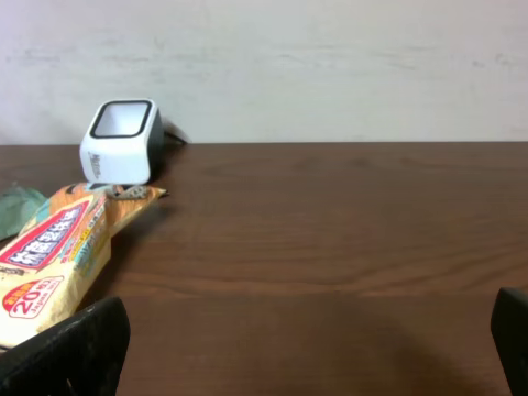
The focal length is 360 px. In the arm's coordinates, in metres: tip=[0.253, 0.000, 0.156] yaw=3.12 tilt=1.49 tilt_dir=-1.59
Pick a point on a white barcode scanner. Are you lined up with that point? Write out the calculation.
White barcode scanner: at (121, 140)
Where the gripper would land, going straight down: below the picture
Gap right in the picture ≈ -0.242 m
Gap up in the picture ≈ 0.370 m
Picture right, in the arm's axes = (cos(yaw), sin(yaw)) = (cos(3.12), sin(3.12)) = (-1.000, 0.022)
Picture up, in the arm's axes = (-sin(yaw), cos(yaw)) = (-0.022, -1.000)
Move = gap right · picture right + gap up · picture up = -0.242 · (-1.000, 0.022) + 0.370 · (-0.022, -1.000) = (0.234, -0.375) m
Goal = tip + move = (0.253, 0.000) + (0.234, -0.375) = (0.487, -0.375) m
Length of the move = √(0.234² + (-0.375)²) = 0.442 m
Lined up (within 0.02 m)? 0.442 ≥ 0.02, so no
